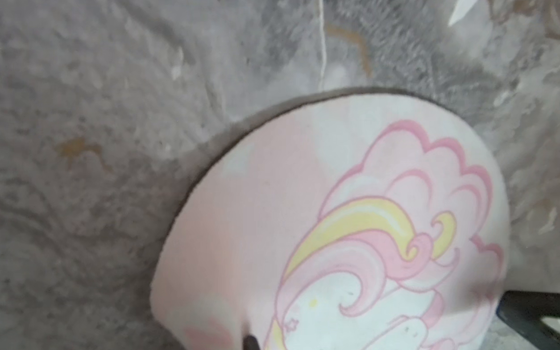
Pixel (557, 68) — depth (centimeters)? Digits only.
13.0
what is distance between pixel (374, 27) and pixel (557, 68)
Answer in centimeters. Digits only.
8.8
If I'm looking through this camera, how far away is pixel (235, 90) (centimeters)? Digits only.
7.3
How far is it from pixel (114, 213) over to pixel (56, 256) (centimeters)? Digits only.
1.6
